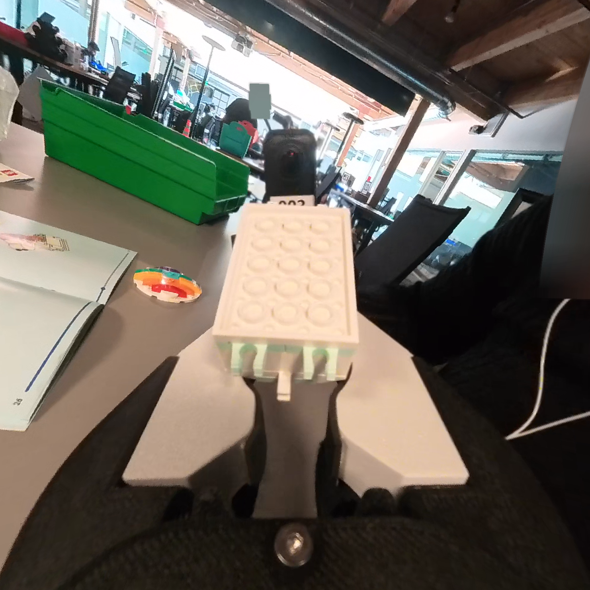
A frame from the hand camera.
What distance separates the green bin at 139,159 from the camera?
=> 52.0 centimetres
Quick one: depth of the white lego build at 287,281?
=> 8.5 centimetres
Can you tell me which is farther away, the surface at 46,243 or the surface at 539,574?
=> the surface at 46,243
Determine whether the surface at 446,232 is positioned farther from the camera than the surface at 539,73.
=> no
Report the depth value at the surface at 229,220.
=> 67.5 centimetres
